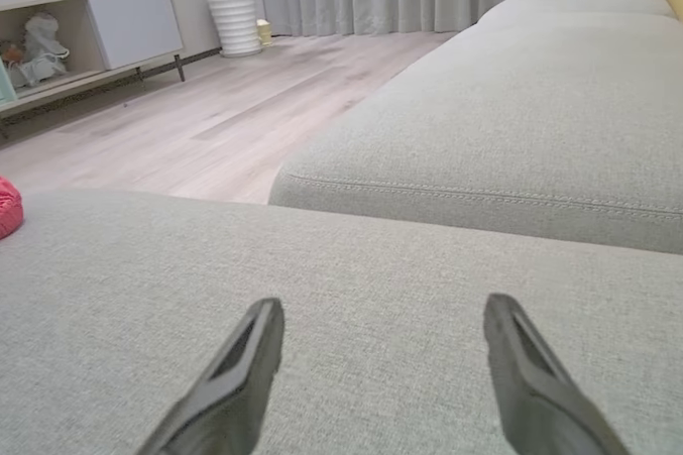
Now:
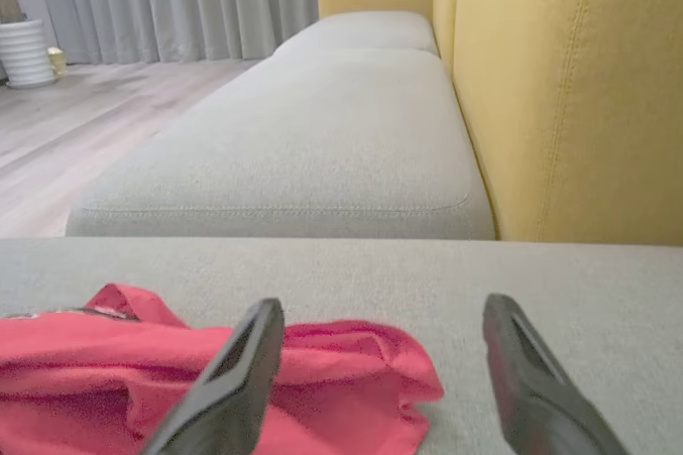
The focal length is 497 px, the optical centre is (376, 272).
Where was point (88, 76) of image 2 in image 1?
[289, 47]
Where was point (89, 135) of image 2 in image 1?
[286, 103]
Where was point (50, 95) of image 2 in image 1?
[256, 64]
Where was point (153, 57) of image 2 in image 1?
[349, 29]
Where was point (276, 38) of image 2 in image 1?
[472, 11]
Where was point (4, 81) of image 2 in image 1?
[218, 49]
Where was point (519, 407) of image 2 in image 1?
on the gripper
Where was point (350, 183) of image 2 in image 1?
[609, 170]
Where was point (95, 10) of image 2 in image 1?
out of view
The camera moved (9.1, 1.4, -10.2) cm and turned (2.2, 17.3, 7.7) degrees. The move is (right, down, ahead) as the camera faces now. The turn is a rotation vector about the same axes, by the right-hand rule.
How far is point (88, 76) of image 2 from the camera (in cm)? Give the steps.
In image 1: (289, 47)
Lens distortion: small
Without the rotation = (289, 47) rotated by (-2.2, -17.3, -7.7) degrees = (91, 71)
Shift in y = 71 - 76 = -5 px, too small to triangulate
Depth by eye ≈ 323.1 cm
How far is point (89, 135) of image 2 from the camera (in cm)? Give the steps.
In image 1: (286, 103)
Lens distortion: small
Without the rotation = (286, 103) rotated by (-2.2, -17.3, -7.7) degrees = (95, 132)
Shift in x = 95 - 89 = 6 px, too small to triangulate
Depth by eye ≈ 208.8 cm
